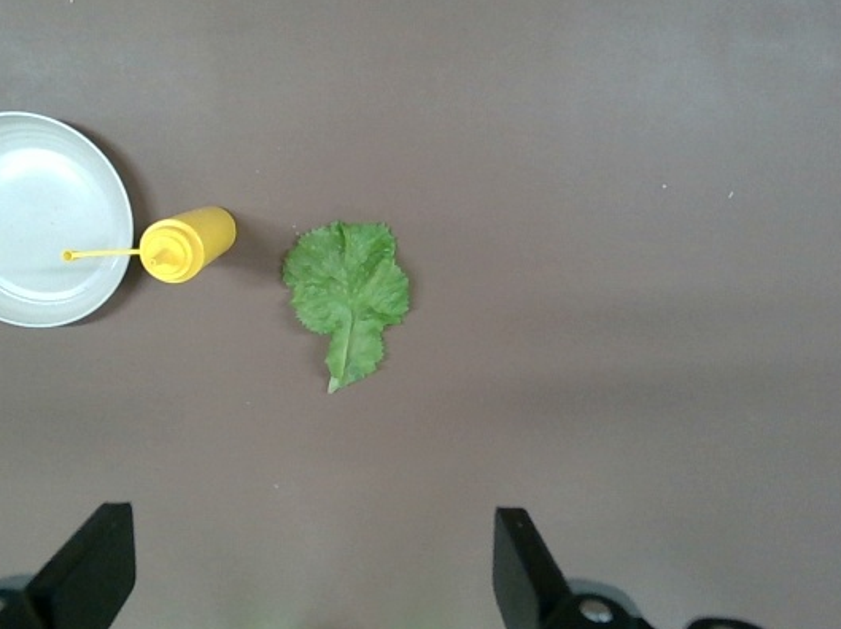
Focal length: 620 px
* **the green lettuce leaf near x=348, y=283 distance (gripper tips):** 425mm.
